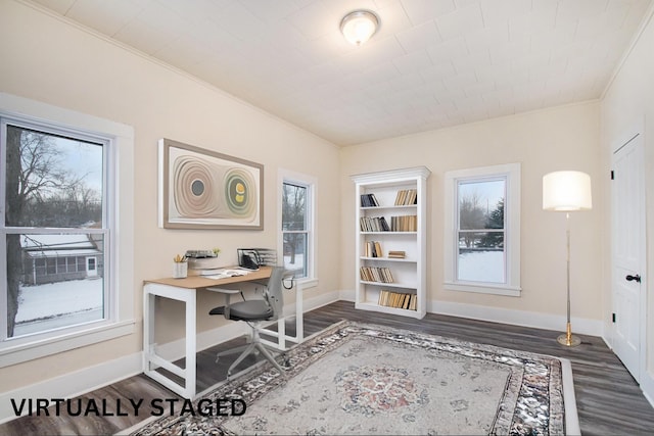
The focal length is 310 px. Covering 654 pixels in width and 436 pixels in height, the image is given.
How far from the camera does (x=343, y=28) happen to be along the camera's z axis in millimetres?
2324

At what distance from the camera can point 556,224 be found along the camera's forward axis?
381 cm

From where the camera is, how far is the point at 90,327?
2.38m

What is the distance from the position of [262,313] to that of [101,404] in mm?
1212

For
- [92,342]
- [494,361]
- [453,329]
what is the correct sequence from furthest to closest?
1. [453,329]
2. [494,361]
3. [92,342]

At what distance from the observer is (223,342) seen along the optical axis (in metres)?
3.31

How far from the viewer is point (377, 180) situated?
4.76m

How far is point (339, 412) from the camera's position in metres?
2.03

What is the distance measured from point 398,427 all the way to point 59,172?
2990 millimetres

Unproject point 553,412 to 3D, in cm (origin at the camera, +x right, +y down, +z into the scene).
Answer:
(149, 128, 202)

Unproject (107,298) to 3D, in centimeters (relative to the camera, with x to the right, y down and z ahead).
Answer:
(-180, 66, 252)

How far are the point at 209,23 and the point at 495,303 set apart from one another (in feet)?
14.8

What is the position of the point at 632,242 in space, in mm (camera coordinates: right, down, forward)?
(2660, 214, 2674)

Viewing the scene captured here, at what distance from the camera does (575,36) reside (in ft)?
8.07

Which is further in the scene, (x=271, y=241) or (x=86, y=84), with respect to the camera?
(x=271, y=241)

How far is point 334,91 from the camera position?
3.44 metres

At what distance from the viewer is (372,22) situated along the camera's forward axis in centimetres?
226

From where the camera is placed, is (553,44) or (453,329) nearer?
(553,44)

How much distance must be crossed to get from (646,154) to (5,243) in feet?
15.3

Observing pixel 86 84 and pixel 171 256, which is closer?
pixel 86 84

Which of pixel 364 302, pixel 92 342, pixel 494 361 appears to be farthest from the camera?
pixel 364 302

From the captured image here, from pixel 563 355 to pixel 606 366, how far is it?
0.31 metres

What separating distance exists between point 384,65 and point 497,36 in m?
0.93
